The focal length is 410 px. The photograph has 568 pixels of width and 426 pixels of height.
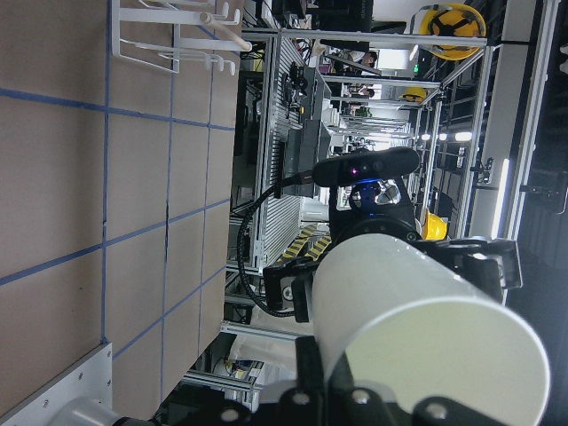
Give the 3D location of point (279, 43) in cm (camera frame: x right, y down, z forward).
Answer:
(-3.5, -81.0, 194.0)

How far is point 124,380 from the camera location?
0.875 m

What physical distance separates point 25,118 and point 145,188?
1.107ft

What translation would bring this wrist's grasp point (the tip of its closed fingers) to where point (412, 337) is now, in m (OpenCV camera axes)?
(0.041, -0.005, 0.015)

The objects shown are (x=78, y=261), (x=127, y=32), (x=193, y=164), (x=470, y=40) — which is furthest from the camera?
(x=470, y=40)

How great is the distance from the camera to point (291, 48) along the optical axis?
2154 mm

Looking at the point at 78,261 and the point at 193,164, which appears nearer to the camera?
the point at 78,261

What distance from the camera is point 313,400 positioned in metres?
0.112

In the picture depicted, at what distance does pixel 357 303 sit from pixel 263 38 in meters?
1.995

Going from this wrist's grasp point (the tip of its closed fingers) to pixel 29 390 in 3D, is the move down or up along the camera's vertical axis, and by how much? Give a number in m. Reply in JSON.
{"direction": "down", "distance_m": 0.205}

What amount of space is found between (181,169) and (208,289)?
0.467 metres

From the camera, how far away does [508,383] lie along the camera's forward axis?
160 mm

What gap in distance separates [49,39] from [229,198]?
35.47 inches

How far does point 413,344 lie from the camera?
176 millimetres

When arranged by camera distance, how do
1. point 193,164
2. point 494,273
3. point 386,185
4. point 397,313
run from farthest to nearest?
point 193,164, point 386,185, point 494,273, point 397,313

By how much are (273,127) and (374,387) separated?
1918 millimetres

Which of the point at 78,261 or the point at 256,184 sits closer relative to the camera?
the point at 78,261

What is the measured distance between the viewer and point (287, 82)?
2152 mm

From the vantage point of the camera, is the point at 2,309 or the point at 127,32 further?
the point at 127,32

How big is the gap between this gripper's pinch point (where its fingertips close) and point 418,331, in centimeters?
4.6

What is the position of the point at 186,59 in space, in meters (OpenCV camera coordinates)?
(-0.232, -0.360, 0.958)

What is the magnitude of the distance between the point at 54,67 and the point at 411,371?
618 mm

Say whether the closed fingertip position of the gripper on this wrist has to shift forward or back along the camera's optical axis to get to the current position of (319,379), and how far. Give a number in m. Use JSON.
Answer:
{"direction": "back", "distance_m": 0.033}

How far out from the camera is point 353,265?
0.163 m

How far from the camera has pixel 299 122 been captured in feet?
8.037

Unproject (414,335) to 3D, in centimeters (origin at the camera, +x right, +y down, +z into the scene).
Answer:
(5.4, 5.1, 17.5)

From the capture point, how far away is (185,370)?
1.219 meters
